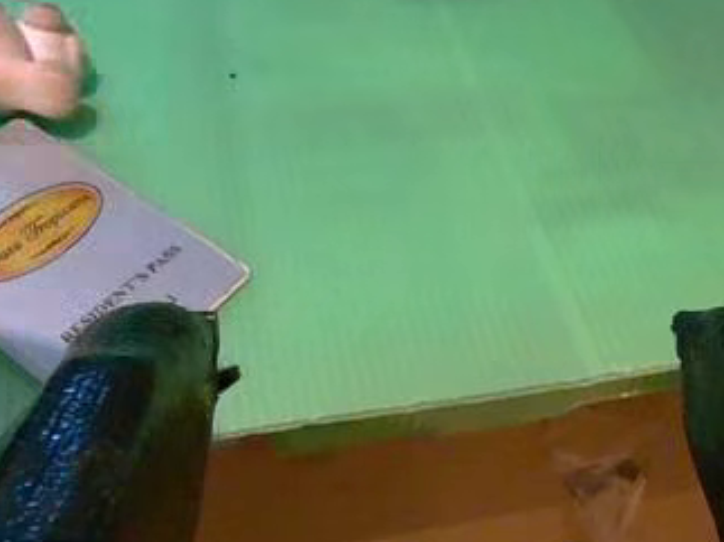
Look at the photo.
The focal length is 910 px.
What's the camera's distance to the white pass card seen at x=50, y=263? Looks like 201 mm.
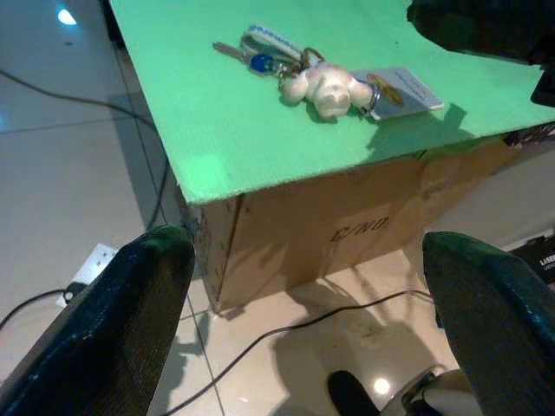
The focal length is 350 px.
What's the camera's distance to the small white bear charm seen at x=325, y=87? Looks like 196 mm.
